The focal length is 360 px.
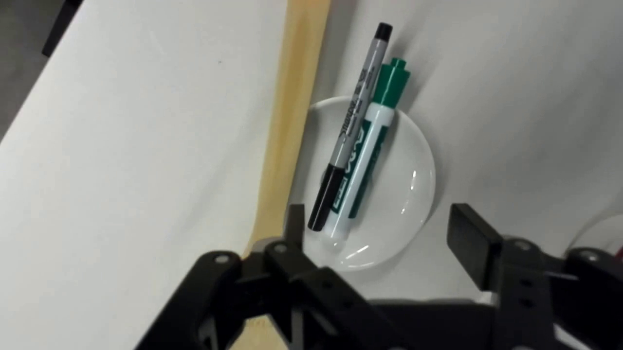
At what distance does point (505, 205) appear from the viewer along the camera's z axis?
10.99 inches

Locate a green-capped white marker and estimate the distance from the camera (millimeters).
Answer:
[365,155], 228 millimeters

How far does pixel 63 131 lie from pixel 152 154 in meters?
0.05

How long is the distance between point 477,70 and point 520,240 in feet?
0.55

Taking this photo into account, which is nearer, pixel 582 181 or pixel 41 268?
pixel 41 268

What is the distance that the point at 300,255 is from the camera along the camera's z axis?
0.12 metres

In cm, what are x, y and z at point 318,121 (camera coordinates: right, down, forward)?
(0.3, -3.5, 22.6)

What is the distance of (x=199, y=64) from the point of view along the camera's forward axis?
224 millimetres

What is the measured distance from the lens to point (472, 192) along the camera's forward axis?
10.73 inches

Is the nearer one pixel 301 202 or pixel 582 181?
pixel 301 202

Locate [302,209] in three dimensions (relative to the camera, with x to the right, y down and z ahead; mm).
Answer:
(-5, 14, 155)

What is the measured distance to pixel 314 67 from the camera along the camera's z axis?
20.3 centimetres

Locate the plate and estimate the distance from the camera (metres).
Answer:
(404, 194), 0.256 metres

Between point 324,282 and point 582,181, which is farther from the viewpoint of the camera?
point 582,181

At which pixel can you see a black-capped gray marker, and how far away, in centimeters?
(350, 129), 22.1 centimeters

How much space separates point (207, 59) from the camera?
0.734 ft

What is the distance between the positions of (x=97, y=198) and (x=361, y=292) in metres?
0.20

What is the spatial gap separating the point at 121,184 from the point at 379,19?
0.20 m

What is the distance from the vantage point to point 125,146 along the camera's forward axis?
0.743 ft

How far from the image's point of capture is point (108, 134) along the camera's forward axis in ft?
0.73

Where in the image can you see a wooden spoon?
[286, 122]
